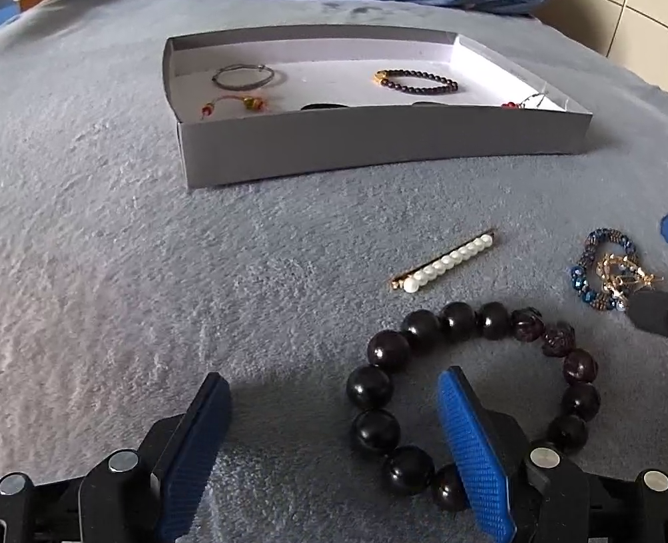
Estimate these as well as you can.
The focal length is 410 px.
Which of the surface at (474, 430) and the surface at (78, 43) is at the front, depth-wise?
The surface at (474, 430).

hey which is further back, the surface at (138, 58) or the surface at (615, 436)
The surface at (138, 58).

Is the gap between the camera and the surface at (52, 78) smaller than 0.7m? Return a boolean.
True

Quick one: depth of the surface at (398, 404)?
0.123m.

